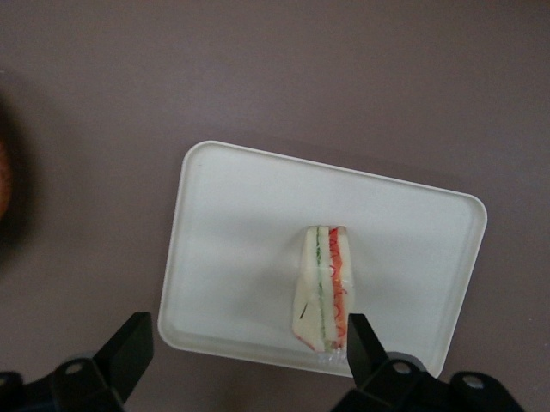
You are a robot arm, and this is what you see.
(1) Please estimate how far the tray at (231, 223) lies from the sandwich at (325, 288). I need it in centimeters.
Solution: 13.7 centimetres
(2) Measure longest side of the sandwich. I need it in centimeters.
Solution: 14.4 centimetres
(3) What is the distance between the camera and the sandwich? I need it in centimeters.
Solution: 35.8 centimetres
(4) How far off is the tray from whoever took this picture? I need it in centimeters.
Solution: 40.9 centimetres
